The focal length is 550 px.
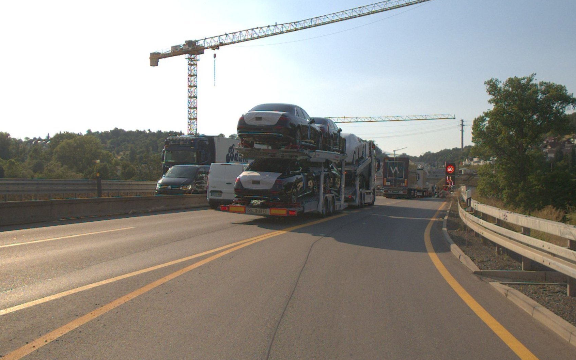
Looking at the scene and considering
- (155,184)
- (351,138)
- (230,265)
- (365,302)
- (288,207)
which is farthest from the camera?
(155,184)

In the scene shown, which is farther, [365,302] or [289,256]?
[289,256]

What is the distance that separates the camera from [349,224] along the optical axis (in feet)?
58.7

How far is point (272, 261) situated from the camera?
9.72 metres

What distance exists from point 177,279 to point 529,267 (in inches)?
230

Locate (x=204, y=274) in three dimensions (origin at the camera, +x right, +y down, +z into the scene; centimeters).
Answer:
(-126, 136, 830)

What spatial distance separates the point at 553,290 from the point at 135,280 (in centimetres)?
576

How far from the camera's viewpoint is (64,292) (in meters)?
6.92

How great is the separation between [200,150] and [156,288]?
2760cm

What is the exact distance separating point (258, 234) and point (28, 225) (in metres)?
6.36

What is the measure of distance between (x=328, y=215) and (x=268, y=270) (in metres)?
13.5

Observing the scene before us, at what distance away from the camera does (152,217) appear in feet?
61.7

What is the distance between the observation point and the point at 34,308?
6.03 m

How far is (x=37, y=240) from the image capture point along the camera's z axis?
1166 cm

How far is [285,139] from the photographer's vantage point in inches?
696

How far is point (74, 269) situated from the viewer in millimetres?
8457

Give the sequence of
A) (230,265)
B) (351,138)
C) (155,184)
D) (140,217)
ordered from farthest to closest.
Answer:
(155,184) > (351,138) > (140,217) > (230,265)

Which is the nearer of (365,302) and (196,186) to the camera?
(365,302)

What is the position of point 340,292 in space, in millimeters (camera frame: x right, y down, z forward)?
(684, 1405, 7233)

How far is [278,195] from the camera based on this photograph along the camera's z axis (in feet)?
61.4

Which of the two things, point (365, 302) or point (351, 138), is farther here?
point (351, 138)

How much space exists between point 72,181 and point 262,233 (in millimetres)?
20317

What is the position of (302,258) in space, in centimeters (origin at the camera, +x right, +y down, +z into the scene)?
(26, 137, 1006)
